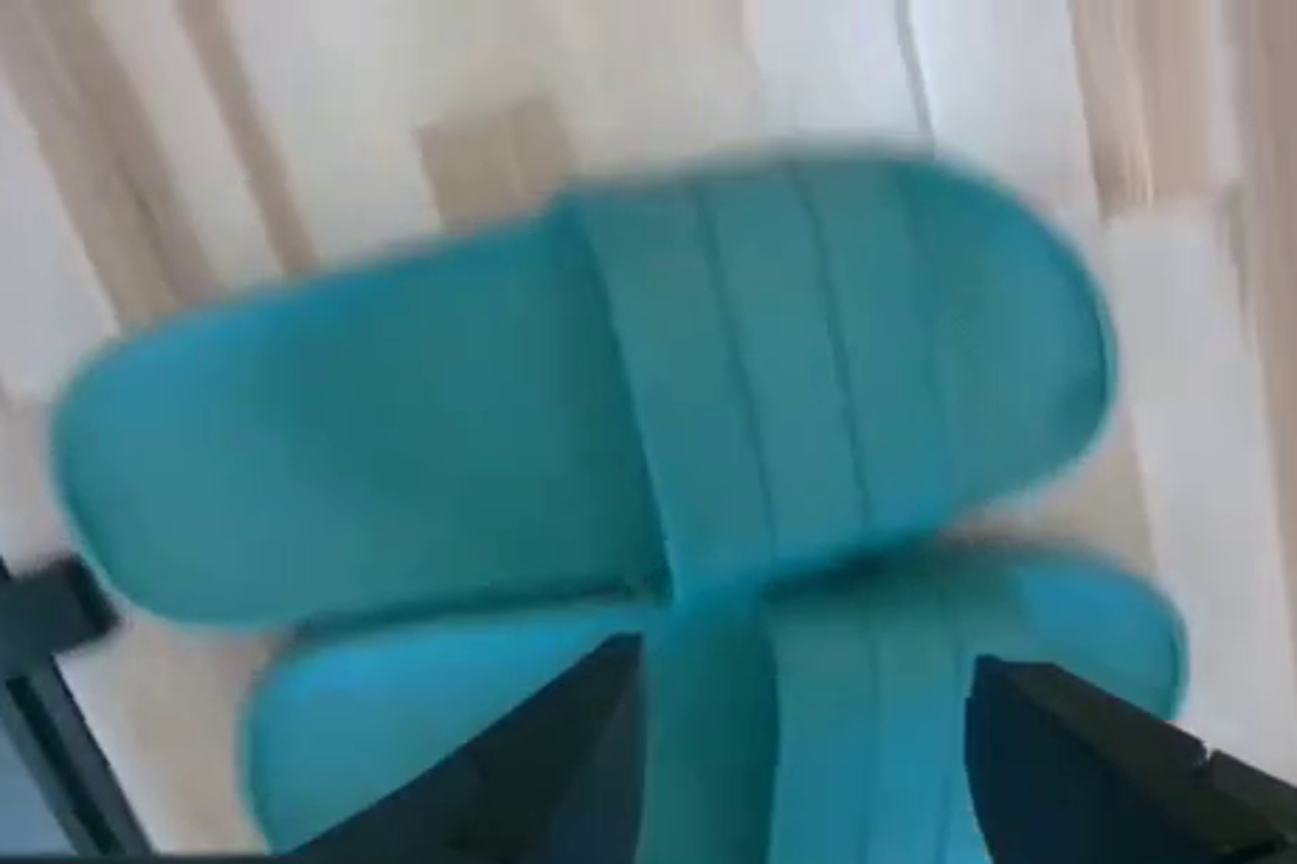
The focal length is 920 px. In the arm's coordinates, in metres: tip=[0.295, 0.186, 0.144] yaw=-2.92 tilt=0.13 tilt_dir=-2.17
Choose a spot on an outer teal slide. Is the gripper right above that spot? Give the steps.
Outer teal slide: pixel (662, 395)
Spot straight below the gripper: (720, 479)
Gap right in the image ≈ -0.012 m
Gap up in the image ≈ 0.018 m
Image right, in the arm's axes = (cos(yaw), sin(yaw)) = (cos(-2.92), sin(-2.92)) = (-0.976, -0.220)
Image up, in the arm's axes = (-sin(yaw), cos(yaw)) = (0.220, -0.976)
Move = gap right × image right + gap up × image up = -0.012 × (-0.976, -0.220) + 0.018 × (0.220, -0.976) = (0.016, -0.015) m
New position = tip + move = (0.295, 0.186) + (0.016, -0.015) = (0.311, 0.171) m
Length of the move = √(0.016² + (-0.015)²) = 0.022 m
Lined up (within 0.02 m)? 0.022 ≥ 0.02, so no
